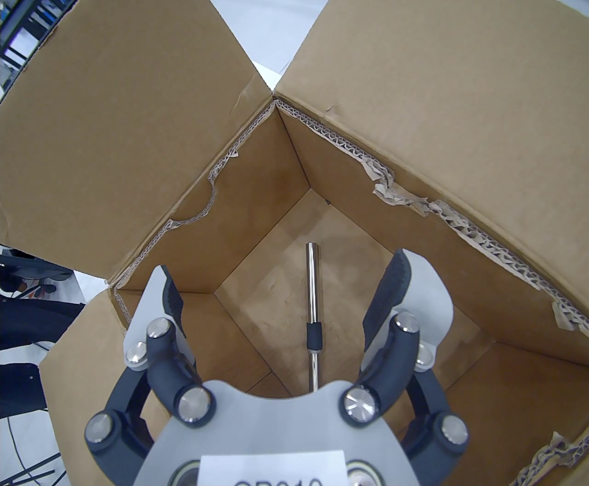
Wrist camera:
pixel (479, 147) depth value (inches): 4.4
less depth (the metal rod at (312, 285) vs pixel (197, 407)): pixel (197, 407)
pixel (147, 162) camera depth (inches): 6.4
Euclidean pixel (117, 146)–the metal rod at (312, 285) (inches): 9.3
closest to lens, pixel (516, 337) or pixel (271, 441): pixel (271, 441)
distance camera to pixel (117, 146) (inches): 5.8
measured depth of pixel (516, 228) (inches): 4.2
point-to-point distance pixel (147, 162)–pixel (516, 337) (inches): 13.1
